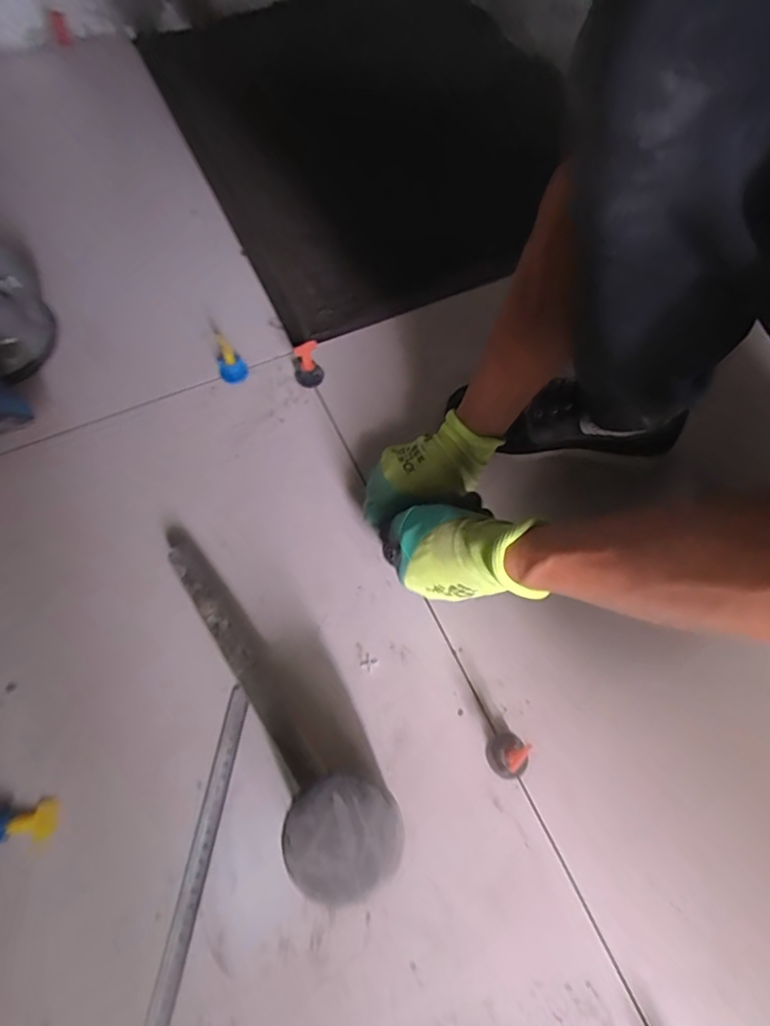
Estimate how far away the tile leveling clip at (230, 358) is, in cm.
59.3
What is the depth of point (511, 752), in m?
0.417
